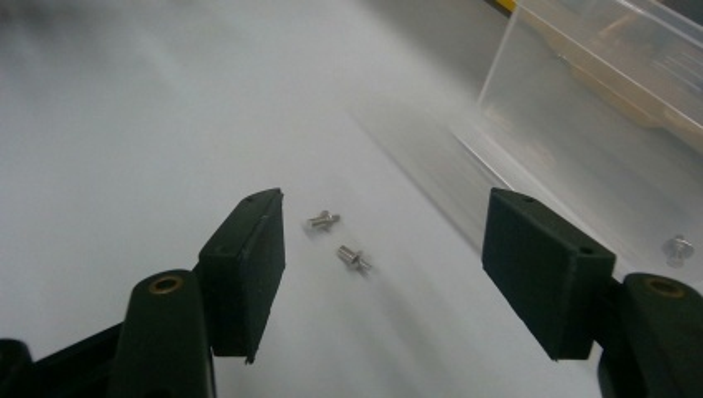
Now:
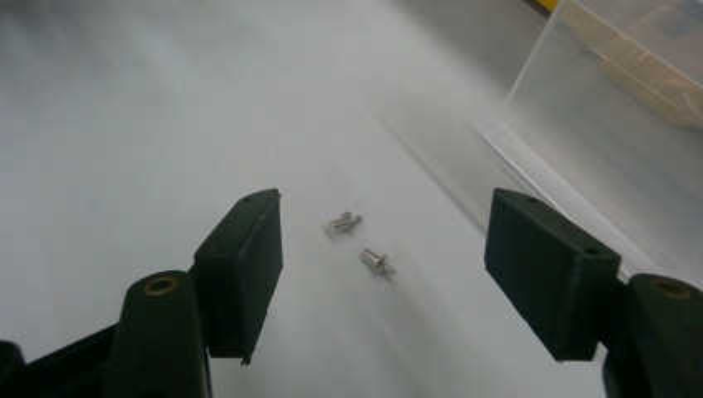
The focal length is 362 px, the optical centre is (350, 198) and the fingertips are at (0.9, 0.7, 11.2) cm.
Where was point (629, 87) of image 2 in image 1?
[598, 91]
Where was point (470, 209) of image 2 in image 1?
[444, 208]
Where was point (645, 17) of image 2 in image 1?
[604, 31]
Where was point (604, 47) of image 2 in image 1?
[572, 54]
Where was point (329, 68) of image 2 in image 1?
[311, 75]
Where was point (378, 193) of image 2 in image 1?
[356, 192]
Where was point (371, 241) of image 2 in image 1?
[347, 239]
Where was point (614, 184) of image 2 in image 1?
[584, 184]
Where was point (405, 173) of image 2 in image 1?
[382, 174]
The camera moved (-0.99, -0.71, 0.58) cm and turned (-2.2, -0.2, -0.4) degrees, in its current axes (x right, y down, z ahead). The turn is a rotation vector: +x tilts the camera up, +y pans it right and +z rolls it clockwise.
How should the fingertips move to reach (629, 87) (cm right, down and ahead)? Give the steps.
Match in image 1: (598, 91)
Lens distortion: small
With the camera's turn undone = (598, 91) rotated by (2.2, 0.2, 0.4) degrees = (604, 77)
Disparity in x = 604 - 629 = -25 px
Pixels from centre = 604 - 350 = 254 px
Depth = (focal length * move right - pixels from centre * move ahead) / disparity = (362 * (-0.99) - 254 * 0.58) / (-25) = (-358.38 - 147.32) / (-25) = -505.7 / (-25) = 20.2 cm
Right of the camera ≈ 15.7 cm
Down from the camera ≈ -6.3 cm
Offset = (right, down, depth) - fingertips = (15.7, -6.3, 20.2) - (0.9, 0.7, 11.2) = (14.8, -7.0, 9.0) cm
Would closing now pinch that exact spot? no
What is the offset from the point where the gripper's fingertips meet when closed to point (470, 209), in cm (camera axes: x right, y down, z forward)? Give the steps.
Match in image 1: (444, 208)
Lens distortion: small
With the camera's turn undone = (444, 208) rotated by (2.2, 0.2, 0.4) degrees = (445, 195)
Disparity in x = 445 - 470 = -25 px
Pixels from centre = 445 - 350 = 95 px
Depth = (focal length * move right - pixels from centre * move ahead) / disparity = (362 * (-0.99) - 95 * 0.58) / (-25) = (-358.38 - 55.1) / (-25) = -413.48 / (-25) = 16.5 cm
Right of the camera = (x - centre x) * depth / focal length = (470 - 350) * 16.5 / 362 = 5.5 cm
Down from the camera = (y - centre y) * depth / focal length = (209 - 198) * 16.5 / 362 = 0.5 cm
Offset = (right, down, depth) - fingertips = (5.5, 0.5, 16.5) - (0.9, 0.7, 11.2) = (4.6, -0.2, 5.3) cm
Would closing now pinch that exact spot? no
